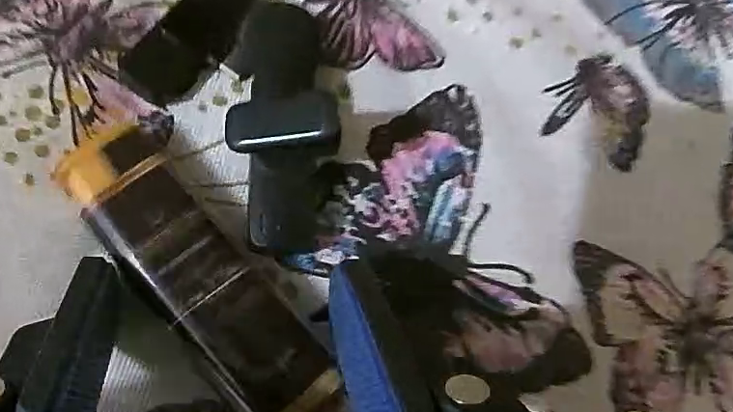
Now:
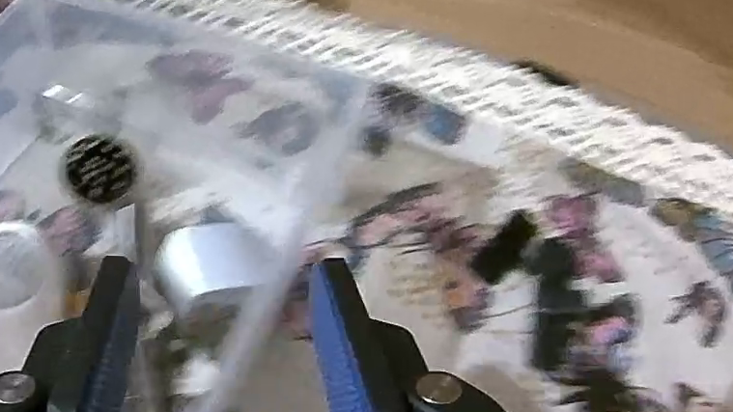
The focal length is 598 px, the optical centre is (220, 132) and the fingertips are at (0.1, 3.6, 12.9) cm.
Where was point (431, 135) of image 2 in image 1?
out of view
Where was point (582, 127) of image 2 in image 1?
out of view
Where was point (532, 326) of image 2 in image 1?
[252, 168]
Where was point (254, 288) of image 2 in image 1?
out of view
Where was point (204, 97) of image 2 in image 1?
out of view
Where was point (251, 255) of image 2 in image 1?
out of view
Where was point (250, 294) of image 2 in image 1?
out of view
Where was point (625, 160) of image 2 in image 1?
out of view
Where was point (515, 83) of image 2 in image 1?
out of view
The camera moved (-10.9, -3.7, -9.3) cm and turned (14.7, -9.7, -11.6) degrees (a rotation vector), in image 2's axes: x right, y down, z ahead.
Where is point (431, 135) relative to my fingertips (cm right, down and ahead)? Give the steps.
Same point in image 1: out of view, so can't triangulate
Estimated depth ~ 29.5 cm
Right of the camera ~ 10.9 cm
Down from the camera ~ 0.1 cm
Offset = (right, down, depth) - fingertips = (10.9, 0.1, 29.5) - (0.1, 3.6, 12.9) = (10.8, -3.5, 16.6) cm
Is that point where the fingertips would close? no
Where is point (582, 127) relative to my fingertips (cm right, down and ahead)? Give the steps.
Same point in image 1: out of view, so can't triangulate
Estimated depth ~ 28.2 cm
Right of the camera ~ 19.7 cm
Down from the camera ~ -0.3 cm
Offset = (right, down, depth) - fingertips = (19.7, -0.3, 28.2) - (0.1, 3.6, 12.9) = (19.6, -3.9, 15.3) cm
Is that point where the fingertips would close? no
